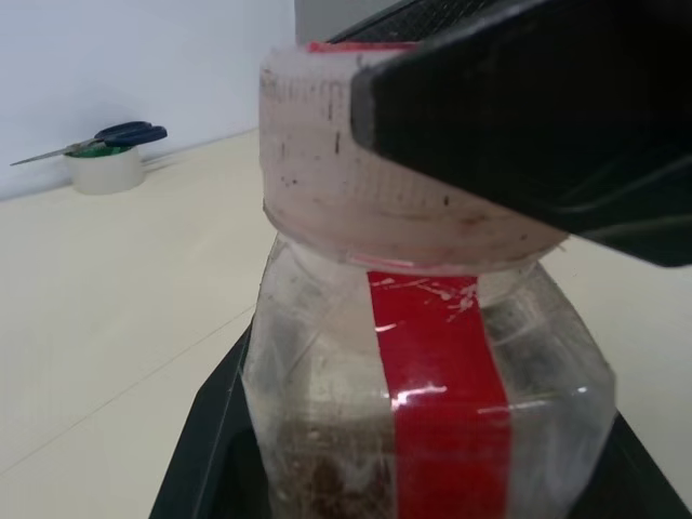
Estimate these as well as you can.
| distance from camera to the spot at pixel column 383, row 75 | 3.0 inches |
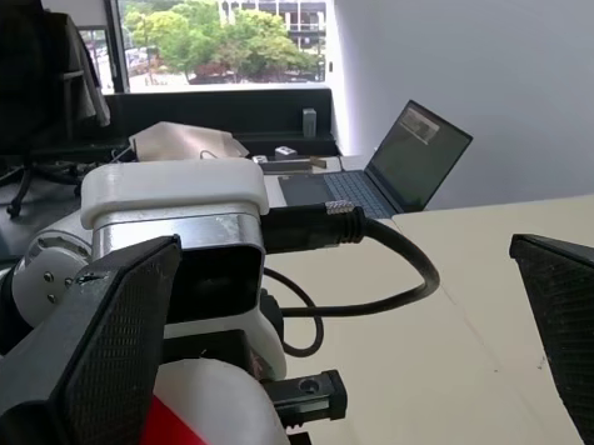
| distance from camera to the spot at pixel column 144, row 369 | 3.2 inches |
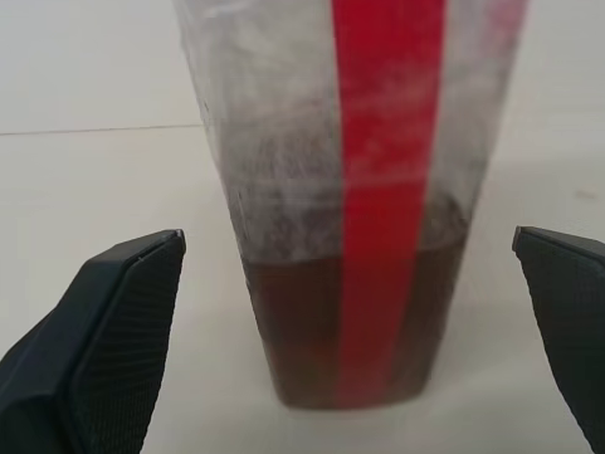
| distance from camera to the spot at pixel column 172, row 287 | 3.7 inches |
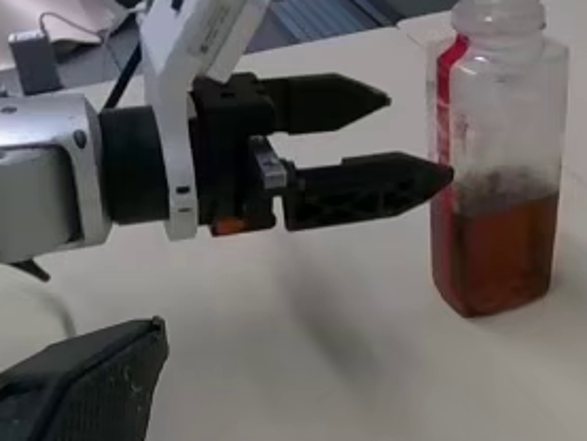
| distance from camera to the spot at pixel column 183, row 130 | 12.9 inches |
